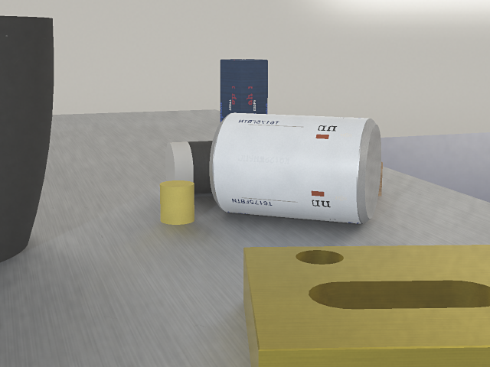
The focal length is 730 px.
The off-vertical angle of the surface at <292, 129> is 54°.
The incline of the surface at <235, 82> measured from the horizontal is 90°.
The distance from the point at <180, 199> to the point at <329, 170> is 11 centimeters.
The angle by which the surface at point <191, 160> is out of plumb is 25°.
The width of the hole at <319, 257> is 2 centimeters.
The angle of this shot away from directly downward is 78°.
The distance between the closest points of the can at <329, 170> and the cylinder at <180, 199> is 1 centimeter.
